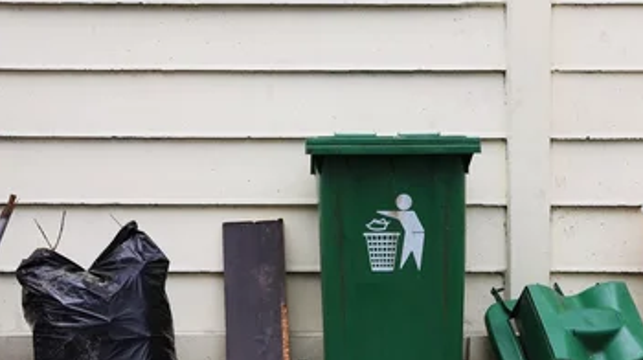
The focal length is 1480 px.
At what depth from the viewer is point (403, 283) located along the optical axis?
6.95 m

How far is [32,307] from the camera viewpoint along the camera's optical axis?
23.1 ft

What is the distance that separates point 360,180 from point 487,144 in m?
0.91

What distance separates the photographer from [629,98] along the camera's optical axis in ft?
24.9

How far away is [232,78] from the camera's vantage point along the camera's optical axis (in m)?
7.58

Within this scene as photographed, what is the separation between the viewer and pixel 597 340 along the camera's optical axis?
6.90m

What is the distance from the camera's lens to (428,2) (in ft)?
24.9

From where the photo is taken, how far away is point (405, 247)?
22.8 feet

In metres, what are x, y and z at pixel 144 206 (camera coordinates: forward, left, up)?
(7.57, 0.91, -0.14)

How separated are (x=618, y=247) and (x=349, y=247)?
1.52 m

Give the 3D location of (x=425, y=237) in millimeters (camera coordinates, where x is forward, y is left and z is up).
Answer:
(6961, -489, -273)

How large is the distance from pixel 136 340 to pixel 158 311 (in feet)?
0.71

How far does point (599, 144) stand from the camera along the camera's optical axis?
24.8 ft

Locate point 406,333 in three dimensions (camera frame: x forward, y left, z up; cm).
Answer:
(693, -40, -72)

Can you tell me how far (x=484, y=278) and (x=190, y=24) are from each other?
1.99 meters

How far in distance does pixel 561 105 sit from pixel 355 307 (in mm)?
1574

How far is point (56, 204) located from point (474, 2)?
7.82ft

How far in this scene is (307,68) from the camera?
24.8 feet
